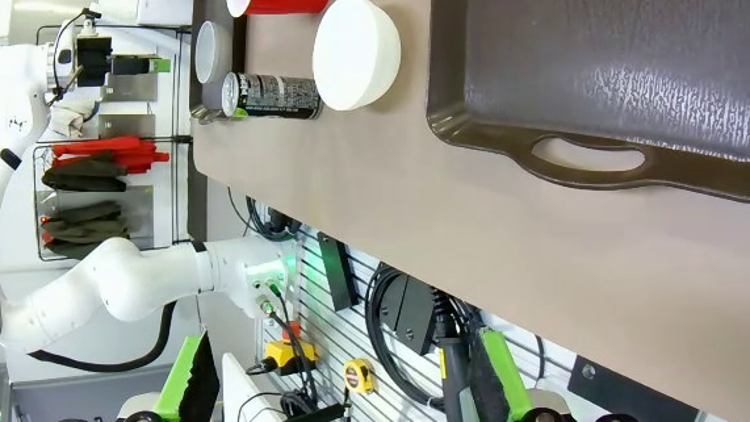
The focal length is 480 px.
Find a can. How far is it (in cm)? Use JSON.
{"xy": [248, 95], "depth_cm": 52.0}
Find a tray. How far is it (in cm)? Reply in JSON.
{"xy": [590, 3], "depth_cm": 26.7}
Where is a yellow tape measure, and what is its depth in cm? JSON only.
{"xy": [357, 370], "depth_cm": 78.0}
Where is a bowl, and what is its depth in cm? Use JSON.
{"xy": [357, 49], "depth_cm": 41.9}
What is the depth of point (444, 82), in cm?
37.5
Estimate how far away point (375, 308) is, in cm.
72.6
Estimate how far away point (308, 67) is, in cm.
60.1
